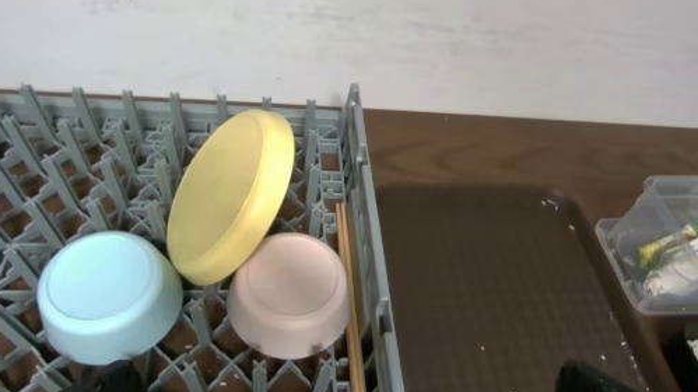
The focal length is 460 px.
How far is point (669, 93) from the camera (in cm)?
71.4
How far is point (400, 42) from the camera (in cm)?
60.9
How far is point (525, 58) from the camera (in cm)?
64.2
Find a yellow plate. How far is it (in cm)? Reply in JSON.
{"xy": [235, 181], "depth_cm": 40.2}
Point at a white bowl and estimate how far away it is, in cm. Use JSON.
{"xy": [108, 284], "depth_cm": 37.5}
